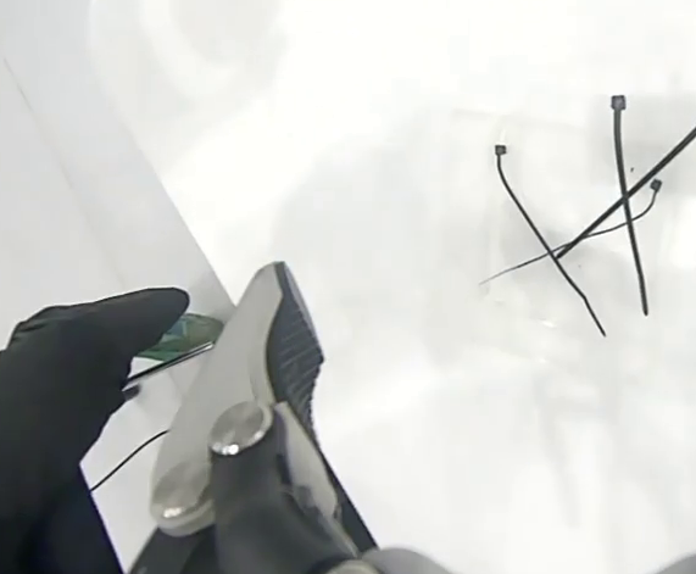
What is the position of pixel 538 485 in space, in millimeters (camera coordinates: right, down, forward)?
(89, 95, 254)

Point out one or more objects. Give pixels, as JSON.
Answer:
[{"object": "zip ties", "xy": [624, 199]}]

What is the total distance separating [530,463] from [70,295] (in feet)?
5.729

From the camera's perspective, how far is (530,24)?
0.694 feet

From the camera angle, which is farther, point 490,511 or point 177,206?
point 177,206

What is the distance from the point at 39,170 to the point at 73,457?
1072 millimetres

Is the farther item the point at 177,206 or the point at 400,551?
the point at 177,206

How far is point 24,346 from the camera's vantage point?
0.966m

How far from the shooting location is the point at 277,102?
0.313 meters

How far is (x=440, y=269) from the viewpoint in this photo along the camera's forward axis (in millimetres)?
266

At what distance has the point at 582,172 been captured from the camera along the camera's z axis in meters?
0.209

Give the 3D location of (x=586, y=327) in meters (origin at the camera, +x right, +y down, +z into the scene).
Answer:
(0.101, 0.019, 0.222)

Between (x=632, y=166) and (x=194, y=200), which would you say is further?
(x=194, y=200)

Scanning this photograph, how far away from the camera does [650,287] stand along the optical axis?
20.0 cm

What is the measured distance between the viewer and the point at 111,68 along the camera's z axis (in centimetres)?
39.8

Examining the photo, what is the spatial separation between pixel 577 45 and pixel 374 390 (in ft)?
0.661

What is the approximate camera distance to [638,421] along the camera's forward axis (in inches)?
8.47

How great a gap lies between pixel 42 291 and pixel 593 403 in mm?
1880
